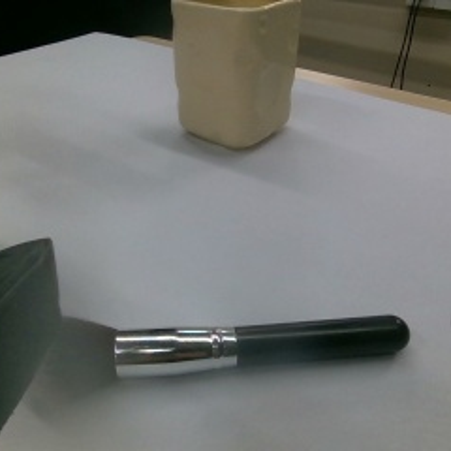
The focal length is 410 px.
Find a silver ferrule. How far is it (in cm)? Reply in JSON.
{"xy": [160, 352], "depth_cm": 17.2}
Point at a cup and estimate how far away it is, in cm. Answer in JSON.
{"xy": [235, 34], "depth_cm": 28.0}
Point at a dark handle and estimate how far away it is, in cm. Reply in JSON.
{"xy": [373, 335], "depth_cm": 17.9}
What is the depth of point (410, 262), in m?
0.235
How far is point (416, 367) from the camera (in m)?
0.181
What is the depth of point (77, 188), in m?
0.298
